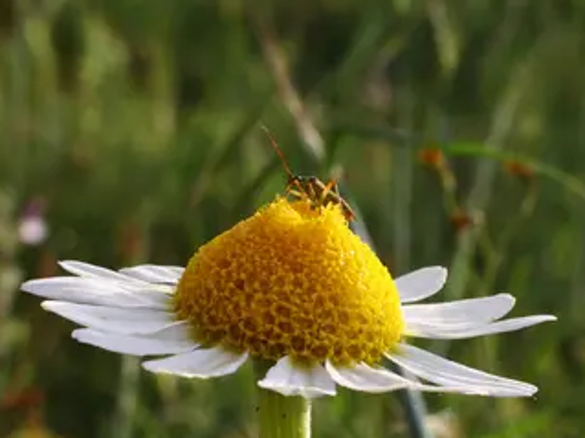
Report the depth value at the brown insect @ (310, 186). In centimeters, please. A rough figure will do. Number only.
15

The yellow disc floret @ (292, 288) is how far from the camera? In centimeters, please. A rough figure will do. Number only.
14

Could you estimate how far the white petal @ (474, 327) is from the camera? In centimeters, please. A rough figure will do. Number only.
15

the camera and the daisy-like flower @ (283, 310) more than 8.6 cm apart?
Yes.

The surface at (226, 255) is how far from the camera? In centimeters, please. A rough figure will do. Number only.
14

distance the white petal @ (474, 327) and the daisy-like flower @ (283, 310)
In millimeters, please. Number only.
13

